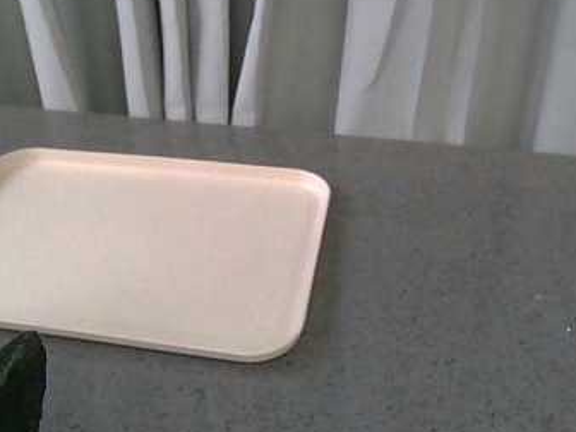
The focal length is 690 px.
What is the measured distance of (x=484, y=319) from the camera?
0.46 meters

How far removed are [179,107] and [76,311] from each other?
30.6 centimetres

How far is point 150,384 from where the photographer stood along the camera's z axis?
1.351 ft

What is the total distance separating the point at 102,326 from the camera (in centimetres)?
45.1

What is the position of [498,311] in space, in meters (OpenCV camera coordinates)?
(0.143, 0.065, 0.468)

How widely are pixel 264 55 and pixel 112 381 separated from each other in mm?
360

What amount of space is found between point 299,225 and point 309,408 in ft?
0.62

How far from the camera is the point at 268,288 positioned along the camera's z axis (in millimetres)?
487

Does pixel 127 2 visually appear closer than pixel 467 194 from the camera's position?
No

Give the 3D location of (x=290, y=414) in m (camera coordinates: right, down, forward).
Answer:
(0.001, 0.114, 0.394)

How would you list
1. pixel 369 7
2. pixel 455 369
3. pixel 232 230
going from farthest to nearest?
pixel 369 7
pixel 232 230
pixel 455 369

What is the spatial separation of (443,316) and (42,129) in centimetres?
46.3

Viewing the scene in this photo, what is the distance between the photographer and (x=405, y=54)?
2.011 feet

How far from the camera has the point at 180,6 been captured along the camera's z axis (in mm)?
637

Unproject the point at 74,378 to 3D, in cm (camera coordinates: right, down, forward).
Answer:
(-13.0, 9.9, 41.5)

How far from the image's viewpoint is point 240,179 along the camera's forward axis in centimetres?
61.1

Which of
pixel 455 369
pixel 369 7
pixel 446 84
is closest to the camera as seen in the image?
pixel 455 369

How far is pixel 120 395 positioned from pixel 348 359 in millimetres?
141

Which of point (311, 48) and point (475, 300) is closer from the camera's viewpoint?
point (475, 300)

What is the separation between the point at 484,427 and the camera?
1.269 feet

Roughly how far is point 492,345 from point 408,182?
0.21 m

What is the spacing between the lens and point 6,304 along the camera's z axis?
471mm

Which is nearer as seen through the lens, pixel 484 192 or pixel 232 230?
pixel 232 230
